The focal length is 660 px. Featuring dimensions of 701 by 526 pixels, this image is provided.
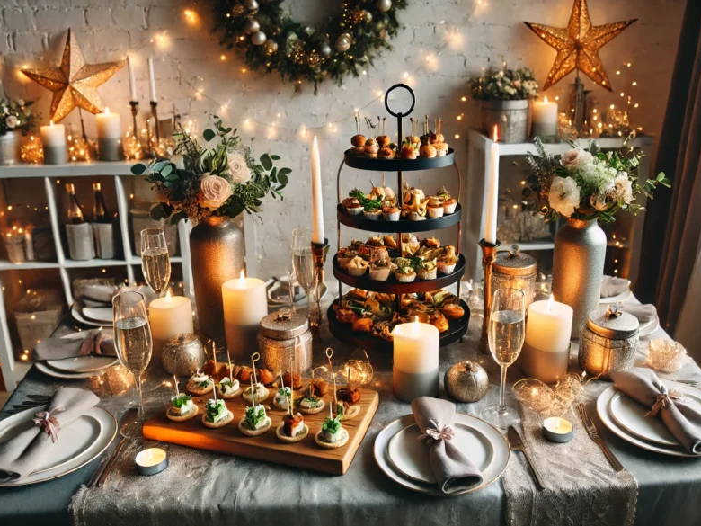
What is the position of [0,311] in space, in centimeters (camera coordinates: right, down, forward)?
(-146, 20, 285)

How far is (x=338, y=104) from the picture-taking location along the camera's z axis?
2.93m

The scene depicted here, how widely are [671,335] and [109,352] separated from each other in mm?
2121

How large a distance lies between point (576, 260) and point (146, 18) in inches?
82.3

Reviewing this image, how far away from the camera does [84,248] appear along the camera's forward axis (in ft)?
9.17

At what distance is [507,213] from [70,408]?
80.5 inches

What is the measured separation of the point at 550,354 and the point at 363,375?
1.38ft

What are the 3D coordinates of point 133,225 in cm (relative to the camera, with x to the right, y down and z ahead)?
(-89, -16, 277)

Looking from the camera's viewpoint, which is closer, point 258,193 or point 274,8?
point 258,193

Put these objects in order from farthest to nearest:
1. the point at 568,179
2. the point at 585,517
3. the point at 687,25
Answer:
the point at 687,25
the point at 568,179
the point at 585,517

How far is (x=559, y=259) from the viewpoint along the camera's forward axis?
5.27 feet

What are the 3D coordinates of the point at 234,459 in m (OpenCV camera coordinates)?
(-0.22, 0.37, 1.25)

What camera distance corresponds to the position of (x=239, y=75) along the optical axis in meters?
2.86

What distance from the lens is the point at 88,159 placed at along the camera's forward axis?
2.75m

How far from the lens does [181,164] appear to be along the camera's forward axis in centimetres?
264

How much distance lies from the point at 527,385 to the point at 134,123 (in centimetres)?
204

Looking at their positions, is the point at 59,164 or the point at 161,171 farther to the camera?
the point at 59,164

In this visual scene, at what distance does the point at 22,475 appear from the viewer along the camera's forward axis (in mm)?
1183

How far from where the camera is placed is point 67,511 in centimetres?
114

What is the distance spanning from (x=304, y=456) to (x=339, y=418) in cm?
10

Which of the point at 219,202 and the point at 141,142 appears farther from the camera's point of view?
the point at 141,142

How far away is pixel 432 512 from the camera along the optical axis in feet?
3.67

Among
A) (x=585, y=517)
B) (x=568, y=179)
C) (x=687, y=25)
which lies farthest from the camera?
(x=687, y=25)
